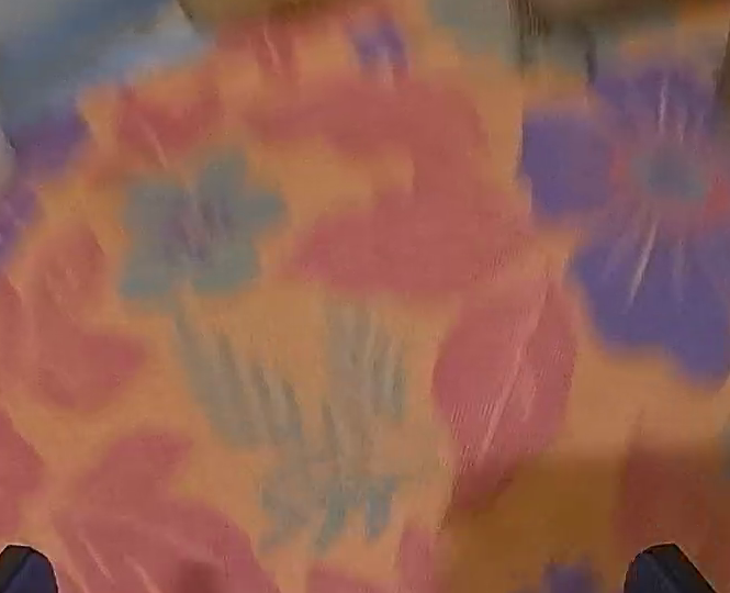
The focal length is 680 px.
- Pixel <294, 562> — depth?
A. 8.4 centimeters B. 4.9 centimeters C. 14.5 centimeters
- C.
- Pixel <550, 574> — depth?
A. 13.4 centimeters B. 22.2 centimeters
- A.
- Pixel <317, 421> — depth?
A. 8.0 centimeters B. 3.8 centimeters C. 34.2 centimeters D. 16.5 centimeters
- D.
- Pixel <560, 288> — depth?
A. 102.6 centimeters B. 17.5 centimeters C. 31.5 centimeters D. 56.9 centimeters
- B.
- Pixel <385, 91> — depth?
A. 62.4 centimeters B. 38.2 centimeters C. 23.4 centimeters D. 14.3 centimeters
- C.
